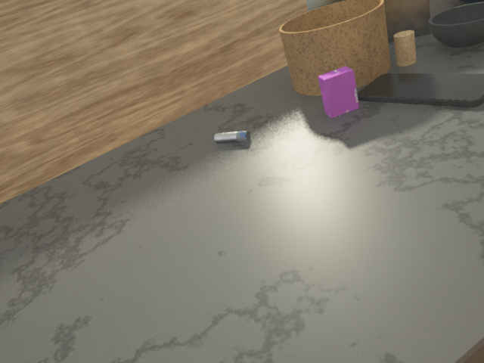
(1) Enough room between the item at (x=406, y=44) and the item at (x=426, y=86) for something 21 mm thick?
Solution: yes
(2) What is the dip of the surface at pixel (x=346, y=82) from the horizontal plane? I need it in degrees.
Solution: 90 deg
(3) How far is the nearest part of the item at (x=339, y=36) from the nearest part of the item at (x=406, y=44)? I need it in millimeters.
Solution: 8 mm
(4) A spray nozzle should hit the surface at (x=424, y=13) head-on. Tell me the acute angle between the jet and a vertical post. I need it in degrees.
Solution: 90 deg
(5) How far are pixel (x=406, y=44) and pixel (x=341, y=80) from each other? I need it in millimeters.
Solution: 157 mm
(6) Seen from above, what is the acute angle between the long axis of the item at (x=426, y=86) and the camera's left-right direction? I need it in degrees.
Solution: 46 deg
